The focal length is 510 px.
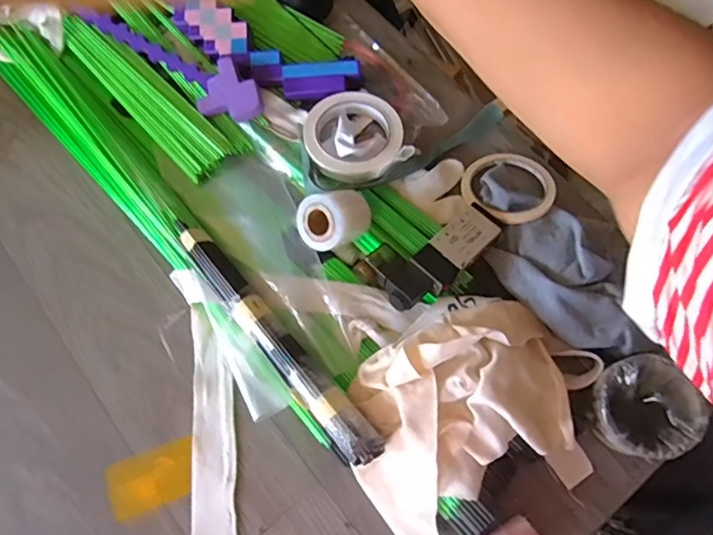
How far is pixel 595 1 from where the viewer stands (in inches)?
9.52

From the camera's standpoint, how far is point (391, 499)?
1.445 ft

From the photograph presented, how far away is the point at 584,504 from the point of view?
0.447m

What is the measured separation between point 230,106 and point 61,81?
0.207 metres

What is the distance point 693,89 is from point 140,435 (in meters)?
0.507

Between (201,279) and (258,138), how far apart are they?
6.67 inches

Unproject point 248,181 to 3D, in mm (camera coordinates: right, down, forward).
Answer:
(-112, -90, 537)

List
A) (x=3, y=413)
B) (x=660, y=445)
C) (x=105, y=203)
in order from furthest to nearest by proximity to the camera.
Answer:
(x=105, y=203) → (x=3, y=413) → (x=660, y=445)

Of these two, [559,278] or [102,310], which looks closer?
[559,278]

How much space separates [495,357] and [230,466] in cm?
26.2

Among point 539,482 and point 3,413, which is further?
point 3,413

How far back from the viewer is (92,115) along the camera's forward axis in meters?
0.566

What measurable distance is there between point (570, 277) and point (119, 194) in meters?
0.465

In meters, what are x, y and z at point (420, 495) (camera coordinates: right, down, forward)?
(0.054, 0.191, 0.429)

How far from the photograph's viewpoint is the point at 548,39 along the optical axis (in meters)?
0.252

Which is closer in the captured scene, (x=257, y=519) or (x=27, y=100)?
(x=257, y=519)

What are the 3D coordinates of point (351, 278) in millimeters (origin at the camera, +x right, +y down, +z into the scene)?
(-5, 11, 494)

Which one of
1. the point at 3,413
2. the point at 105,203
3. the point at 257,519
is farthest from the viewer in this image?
the point at 105,203

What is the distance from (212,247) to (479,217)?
0.850 ft

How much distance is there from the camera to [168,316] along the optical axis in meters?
0.530

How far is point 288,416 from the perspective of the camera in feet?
1.599

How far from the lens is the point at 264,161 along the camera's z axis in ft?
1.812

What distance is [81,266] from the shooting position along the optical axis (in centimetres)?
55.7
